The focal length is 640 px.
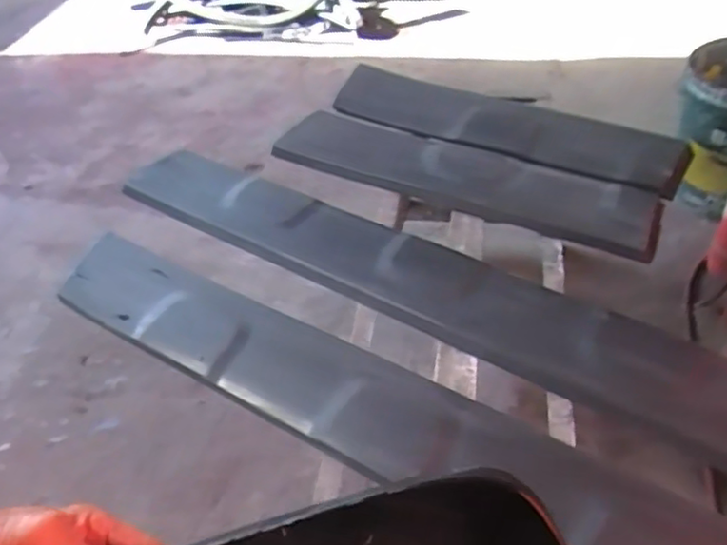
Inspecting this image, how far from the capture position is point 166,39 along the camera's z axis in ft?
7.804

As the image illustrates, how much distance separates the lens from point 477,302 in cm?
76.4

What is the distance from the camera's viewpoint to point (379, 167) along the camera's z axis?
39.97 inches

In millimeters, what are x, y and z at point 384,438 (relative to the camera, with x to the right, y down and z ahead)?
(23, 175, 668)

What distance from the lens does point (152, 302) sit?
82.2cm

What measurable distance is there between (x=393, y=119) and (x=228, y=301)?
0.476m

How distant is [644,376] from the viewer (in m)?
0.708

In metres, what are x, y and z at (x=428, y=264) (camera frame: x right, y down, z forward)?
(0.084, -0.010, 0.825)

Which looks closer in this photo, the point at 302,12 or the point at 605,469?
the point at 605,469

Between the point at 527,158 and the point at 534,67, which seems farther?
the point at 534,67

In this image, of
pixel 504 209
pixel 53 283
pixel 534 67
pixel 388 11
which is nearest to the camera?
pixel 504 209

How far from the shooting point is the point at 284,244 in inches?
34.98

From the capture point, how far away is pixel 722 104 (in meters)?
1.228

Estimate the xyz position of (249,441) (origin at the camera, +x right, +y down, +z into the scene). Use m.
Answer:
(-0.193, 0.288, 1.082)

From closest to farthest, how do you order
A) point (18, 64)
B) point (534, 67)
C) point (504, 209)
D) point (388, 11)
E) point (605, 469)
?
point (605, 469) < point (504, 209) < point (534, 67) < point (18, 64) < point (388, 11)

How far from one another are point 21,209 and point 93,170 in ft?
0.669

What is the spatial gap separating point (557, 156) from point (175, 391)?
30.25 inches

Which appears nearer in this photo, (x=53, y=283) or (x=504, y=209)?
(x=504, y=209)

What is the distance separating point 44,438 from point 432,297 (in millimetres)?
778

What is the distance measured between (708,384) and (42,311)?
3.989 feet

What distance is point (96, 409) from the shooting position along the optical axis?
1.166m

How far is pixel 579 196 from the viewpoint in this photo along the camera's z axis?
92.1cm

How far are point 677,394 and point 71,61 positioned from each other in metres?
2.160
